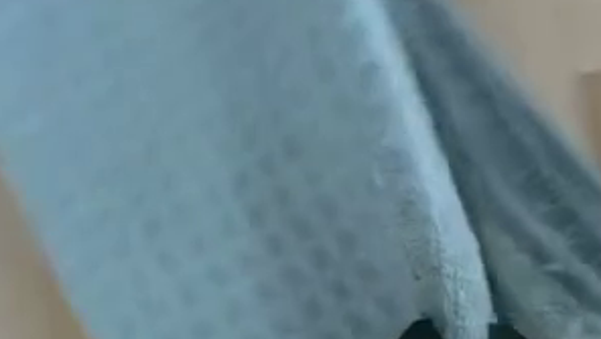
Query: Work out how far the spot at pixel x=137, y=57 is from the camera's viewpoint.
Result: 6.6 in.
Query: Work out how far the spot at pixel x=262, y=266 is from the camera's viewpoint.
Result: 5.6 in.
Query: Work out how far the spot at pixel x=149, y=232 is from the camera's viewpoint.
Result: 6.2 in.
Query: Work out how far the spot at pixel x=3, y=21 is from the camera's viewpoint.
Result: 7.2 in.
Query: Work out how far the spot at pixel x=468, y=63 is from the camera's viewpoint.
Result: 5.5 in.
Query: Work out how far the spot at pixel x=547, y=7 is from the camera's viewpoint.
Result: 5.6 in.
Query: distance the spot at pixel x=468, y=63 and the spot at pixel x=3, y=21
Result: 4.6 in.
Query: Estimate how far from the lens the spot at pixel x=161, y=315 is.
Result: 6.0 in.
